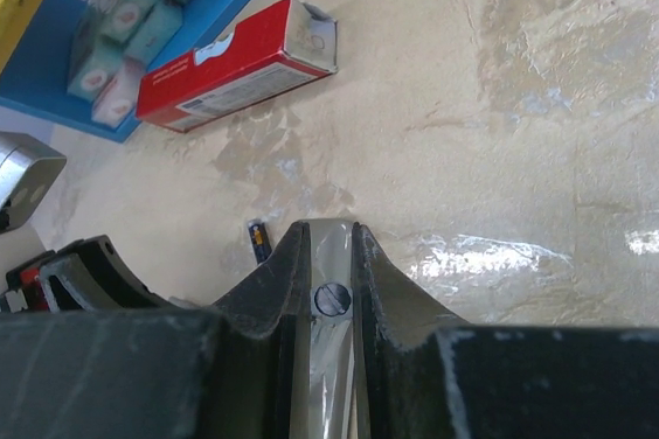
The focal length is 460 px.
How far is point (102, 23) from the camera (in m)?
0.448
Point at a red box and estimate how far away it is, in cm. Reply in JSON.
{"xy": [279, 50], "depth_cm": 26.8}
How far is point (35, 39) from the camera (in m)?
0.485
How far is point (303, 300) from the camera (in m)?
0.092
